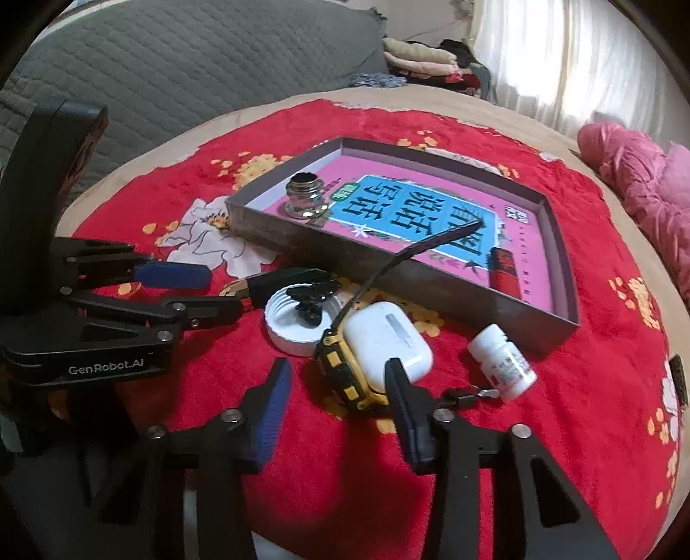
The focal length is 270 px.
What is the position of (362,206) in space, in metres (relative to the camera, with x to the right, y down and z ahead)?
(0.022, -0.089, 0.257)

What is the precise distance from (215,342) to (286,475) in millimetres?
95

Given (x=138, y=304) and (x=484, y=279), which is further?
(x=484, y=279)

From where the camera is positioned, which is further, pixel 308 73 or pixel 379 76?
pixel 379 76

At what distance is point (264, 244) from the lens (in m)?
0.230

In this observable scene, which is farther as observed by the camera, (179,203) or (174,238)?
(179,203)

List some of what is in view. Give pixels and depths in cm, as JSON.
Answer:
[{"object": "grey box", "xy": [431, 297], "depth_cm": 17.3}, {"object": "small white pill bottle", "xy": [502, 359], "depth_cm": 13.1}, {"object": "red tube", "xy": [502, 269], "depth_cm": 18.3}, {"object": "white earbud case", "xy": [388, 340], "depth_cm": 15.3}]

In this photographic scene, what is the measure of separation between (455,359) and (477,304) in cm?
3.8

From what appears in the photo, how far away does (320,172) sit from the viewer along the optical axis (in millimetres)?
317

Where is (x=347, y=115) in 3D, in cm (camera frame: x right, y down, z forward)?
(1.9, -42.3, 52.0)

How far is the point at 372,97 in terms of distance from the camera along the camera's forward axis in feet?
2.450

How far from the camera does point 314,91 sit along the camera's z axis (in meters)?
0.918

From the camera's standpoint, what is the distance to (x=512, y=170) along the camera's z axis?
13.69 inches

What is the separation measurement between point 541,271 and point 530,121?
56.70 inches

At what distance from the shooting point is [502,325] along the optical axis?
15.5 centimetres

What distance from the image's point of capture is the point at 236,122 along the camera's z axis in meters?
0.546

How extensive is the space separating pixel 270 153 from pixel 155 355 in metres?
0.365

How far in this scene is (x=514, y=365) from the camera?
127 millimetres
